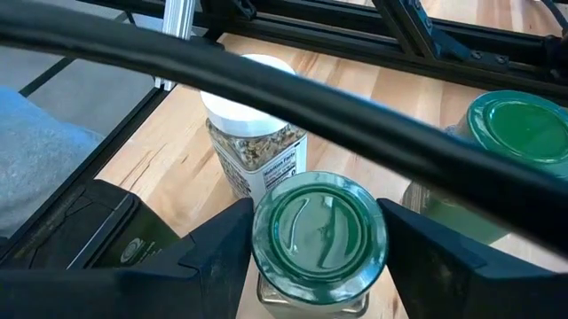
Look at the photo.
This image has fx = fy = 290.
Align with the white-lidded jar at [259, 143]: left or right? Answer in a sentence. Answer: The lateral correction needed for the white-lidded jar at [259, 143] is to the left.
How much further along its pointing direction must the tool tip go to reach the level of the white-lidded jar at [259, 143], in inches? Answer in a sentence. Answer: Along where the gripper points, the separation between its tips and the white-lidded jar at [259, 143] is 1.2 inches.
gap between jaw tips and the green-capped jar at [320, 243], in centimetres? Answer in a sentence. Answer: The straight-line distance between the gripper tips and the green-capped jar at [320, 243] is 2.5 centimetres.
